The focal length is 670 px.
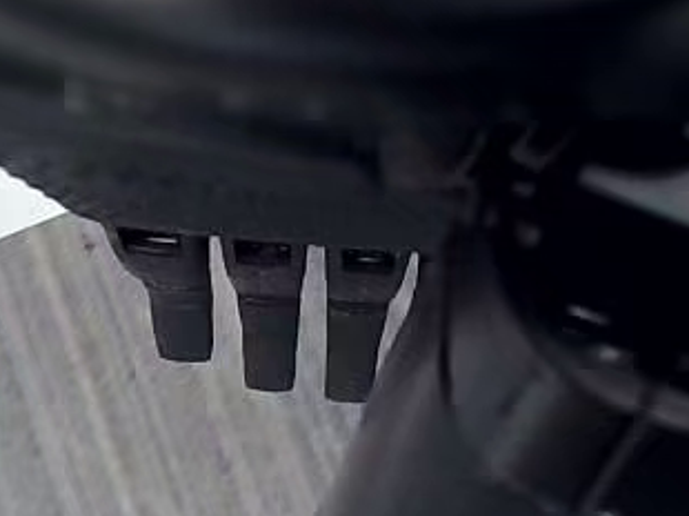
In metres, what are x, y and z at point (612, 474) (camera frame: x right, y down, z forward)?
(0.021, 0.016, 0.049)

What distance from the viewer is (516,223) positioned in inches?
2.11

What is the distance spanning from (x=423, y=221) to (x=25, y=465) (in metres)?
0.591

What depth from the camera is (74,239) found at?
626 mm

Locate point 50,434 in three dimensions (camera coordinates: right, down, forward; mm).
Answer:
(-251, 150, 568)

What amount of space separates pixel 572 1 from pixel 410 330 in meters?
0.027

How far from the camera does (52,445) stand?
1.851ft

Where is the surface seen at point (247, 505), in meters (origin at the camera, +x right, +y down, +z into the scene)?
(-0.081, 0.202, 0.529)

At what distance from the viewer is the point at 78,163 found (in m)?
0.068

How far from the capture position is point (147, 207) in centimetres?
8.0

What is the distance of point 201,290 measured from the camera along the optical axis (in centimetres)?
13.2

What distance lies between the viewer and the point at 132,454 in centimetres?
55.4

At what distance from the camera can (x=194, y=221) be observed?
0.083 metres

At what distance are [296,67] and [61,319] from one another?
0.605m

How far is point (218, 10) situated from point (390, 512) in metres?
0.042

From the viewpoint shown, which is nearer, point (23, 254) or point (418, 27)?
point (418, 27)

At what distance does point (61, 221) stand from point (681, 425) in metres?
0.649

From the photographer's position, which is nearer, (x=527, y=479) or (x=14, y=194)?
(x=527, y=479)

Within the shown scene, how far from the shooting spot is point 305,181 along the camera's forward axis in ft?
0.212

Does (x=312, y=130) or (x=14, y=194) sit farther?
(x=14, y=194)
